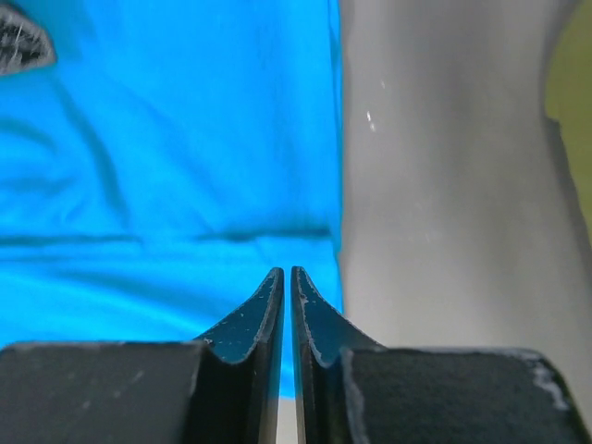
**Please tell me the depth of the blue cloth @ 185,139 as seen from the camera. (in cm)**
17.9 centimeters.

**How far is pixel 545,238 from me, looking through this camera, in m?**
0.183 meters.

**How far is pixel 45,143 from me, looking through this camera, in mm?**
185 millimeters.

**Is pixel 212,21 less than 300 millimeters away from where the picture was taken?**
Yes.

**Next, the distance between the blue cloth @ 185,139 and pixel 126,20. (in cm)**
5.8 centimeters.

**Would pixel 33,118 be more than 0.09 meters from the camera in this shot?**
Yes.

